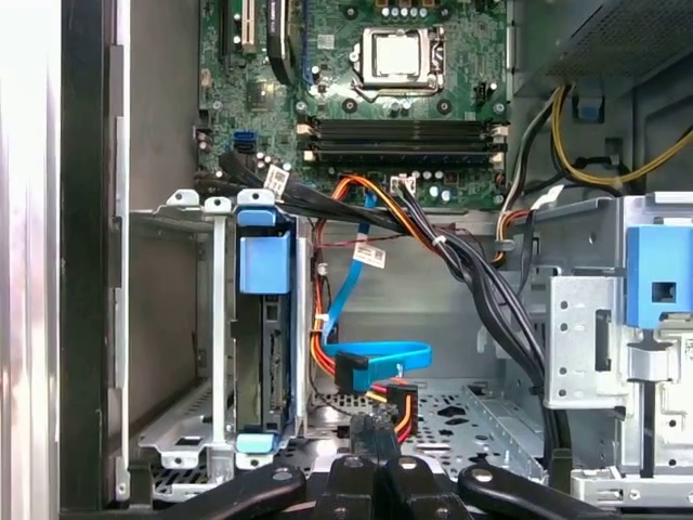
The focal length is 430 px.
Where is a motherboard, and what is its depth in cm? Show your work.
Pixel: (383, 91)
Endpoints: (199, 105), (507, 105)
Size in the image = 507 - 199 = 308 px
True size: about 24.3 cm
Depth = focal length * true size / size in the image = 430 * 24.3 / 308 = 33.9 cm
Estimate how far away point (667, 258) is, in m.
0.185
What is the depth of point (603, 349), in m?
0.195
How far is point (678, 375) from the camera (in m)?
0.193
